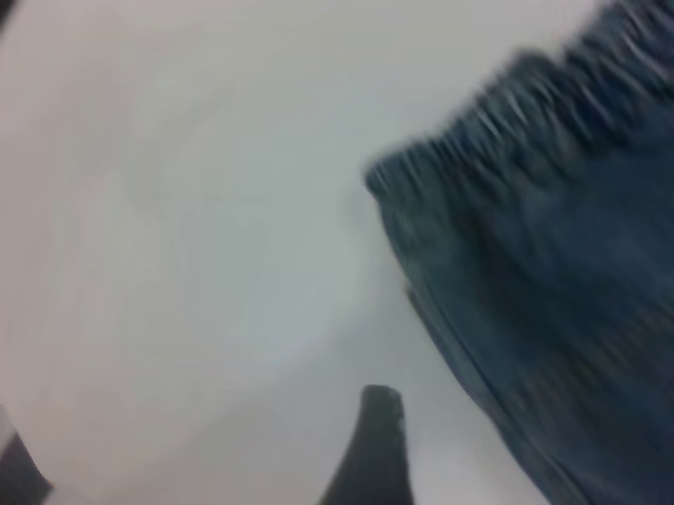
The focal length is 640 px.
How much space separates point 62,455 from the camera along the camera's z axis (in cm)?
44.7

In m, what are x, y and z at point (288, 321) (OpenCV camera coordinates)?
(-0.024, 0.036, 0.360)

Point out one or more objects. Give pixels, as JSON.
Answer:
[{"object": "waistband", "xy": [527, 95]}]

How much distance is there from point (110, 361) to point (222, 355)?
10.5 cm

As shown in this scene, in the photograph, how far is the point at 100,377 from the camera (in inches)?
17.51

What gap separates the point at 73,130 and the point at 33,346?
18.0 cm

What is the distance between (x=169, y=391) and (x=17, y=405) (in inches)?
6.47

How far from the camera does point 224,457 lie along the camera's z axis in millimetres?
363

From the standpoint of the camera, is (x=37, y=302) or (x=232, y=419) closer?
(x=232, y=419)

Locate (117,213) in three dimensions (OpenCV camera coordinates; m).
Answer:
(-0.159, -0.034, 0.479)

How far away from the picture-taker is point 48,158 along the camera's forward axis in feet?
1.804

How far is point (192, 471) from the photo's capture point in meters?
0.374

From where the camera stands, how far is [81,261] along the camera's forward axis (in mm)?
489

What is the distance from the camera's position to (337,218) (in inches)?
14.13

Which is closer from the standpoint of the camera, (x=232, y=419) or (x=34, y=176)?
(x=232, y=419)

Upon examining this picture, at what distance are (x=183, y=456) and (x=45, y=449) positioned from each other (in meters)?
0.140

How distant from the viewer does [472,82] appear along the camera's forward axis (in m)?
0.334
